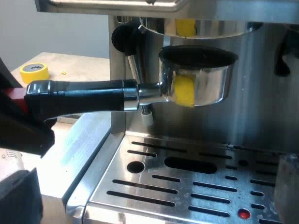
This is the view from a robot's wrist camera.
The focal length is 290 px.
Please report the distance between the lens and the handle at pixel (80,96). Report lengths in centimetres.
approx. 23.4 cm
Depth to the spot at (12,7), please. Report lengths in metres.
approx. 0.740 m
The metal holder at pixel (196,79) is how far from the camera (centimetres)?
approx. 22.4 cm
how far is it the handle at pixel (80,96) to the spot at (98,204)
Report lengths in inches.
approx. 4.2 in
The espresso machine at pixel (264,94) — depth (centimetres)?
approx. 30.4 cm
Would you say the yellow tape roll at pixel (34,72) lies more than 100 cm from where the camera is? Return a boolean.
false
